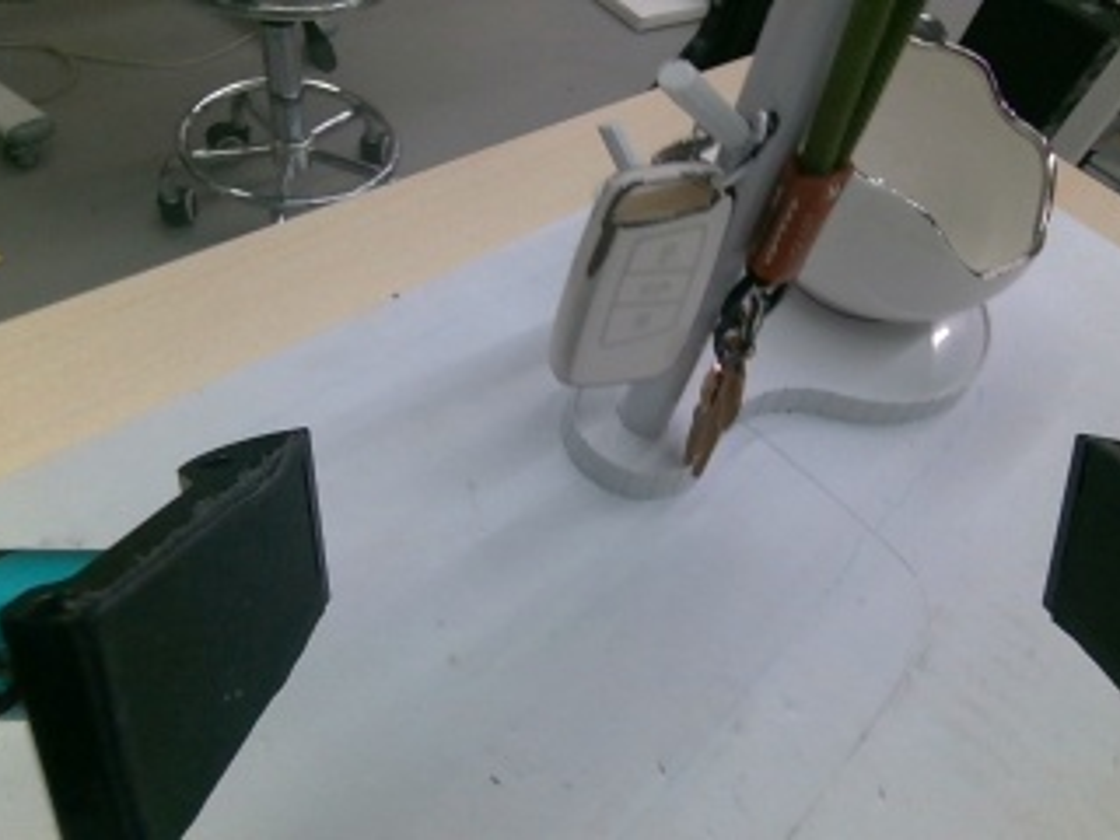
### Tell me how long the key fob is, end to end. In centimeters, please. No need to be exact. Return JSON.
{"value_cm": 7}

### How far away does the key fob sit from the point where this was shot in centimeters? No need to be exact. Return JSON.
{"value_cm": 18}

